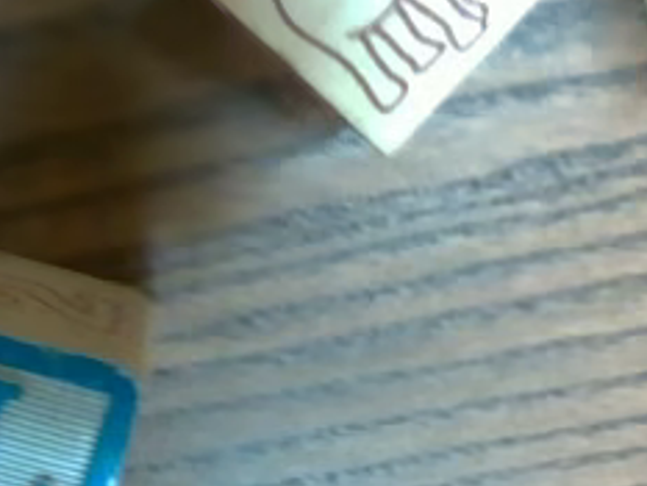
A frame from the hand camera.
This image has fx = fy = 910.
(1) In this picture, how far from the camera is the spot at (487, 206)?
Solution: 0.136 meters
(2) What's the distance to the spot at (440, 56) from the camera position?
Solution: 0.098 meters
(3) Based on this photo, what's the distance between the spot at (598, 384) and the spot at (87, 267)?
Solution: 0.082 meters
(4) Tell me the distance between the camera and the spot at (312, 56).
Solution: 0.097 meters
(5) For this image, determine the depth of the spot at (598, 384).
Solution: 0.146 meters
(6) What depth would a depth sensor at the camera report for the spot at (143, 395)?
Solution: 0.137 meters
(7) Please report the distance between the lens and the spot at (537, 26).
Solution: 0.130 meters
(8) So how far away from us is the spot at (87, 267) in this picture?
Solution: 0.130 meters
